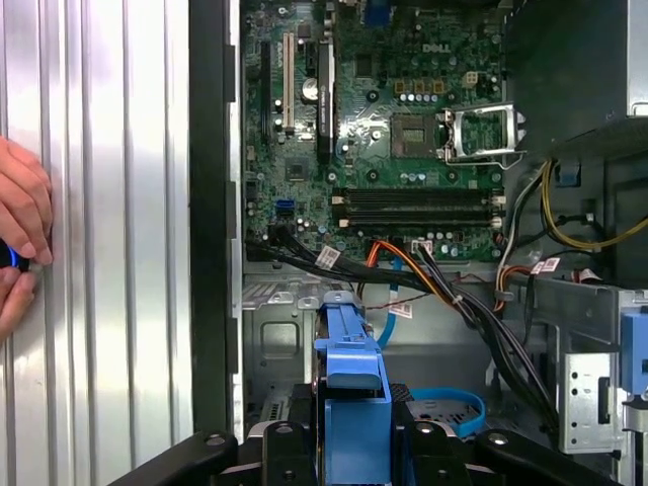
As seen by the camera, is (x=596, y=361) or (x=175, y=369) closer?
(x=596, y=361)

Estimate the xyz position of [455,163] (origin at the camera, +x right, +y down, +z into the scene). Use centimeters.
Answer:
(12.6, -7.9, 37.8)

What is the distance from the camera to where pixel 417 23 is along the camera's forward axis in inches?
14.86

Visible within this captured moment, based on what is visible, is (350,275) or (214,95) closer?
(214,95)

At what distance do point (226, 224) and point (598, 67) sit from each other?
263 millimetres

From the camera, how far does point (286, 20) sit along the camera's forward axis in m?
0.373

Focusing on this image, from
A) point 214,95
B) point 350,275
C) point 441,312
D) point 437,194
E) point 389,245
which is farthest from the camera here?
point 441,312

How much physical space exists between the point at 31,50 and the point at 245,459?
0.455 m

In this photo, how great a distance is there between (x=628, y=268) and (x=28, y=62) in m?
0.599

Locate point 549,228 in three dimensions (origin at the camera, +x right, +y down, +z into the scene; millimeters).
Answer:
(204, -17, 358)

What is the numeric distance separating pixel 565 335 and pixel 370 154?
8.64 inches

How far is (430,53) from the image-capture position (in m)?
0.378

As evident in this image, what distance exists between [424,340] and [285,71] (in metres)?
0.289

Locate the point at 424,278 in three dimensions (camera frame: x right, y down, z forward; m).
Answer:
(0.084, 0.025, 0.326)

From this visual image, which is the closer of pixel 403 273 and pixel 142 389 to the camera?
pixel 403 273

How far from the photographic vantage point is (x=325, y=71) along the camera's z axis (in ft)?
1.005

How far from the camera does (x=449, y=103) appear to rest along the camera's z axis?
0.378 meters

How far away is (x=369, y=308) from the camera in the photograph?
33.1 cm

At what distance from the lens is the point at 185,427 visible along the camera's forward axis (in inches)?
15.54

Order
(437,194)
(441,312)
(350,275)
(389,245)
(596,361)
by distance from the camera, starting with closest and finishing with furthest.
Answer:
1. (596,361)
2. (350,275)
3. (389,245)
4. (437,194)
5. (441,312)

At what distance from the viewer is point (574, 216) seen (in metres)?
0.391

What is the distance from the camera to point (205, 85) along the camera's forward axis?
21.7 cm

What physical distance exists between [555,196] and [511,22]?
17.1 cm
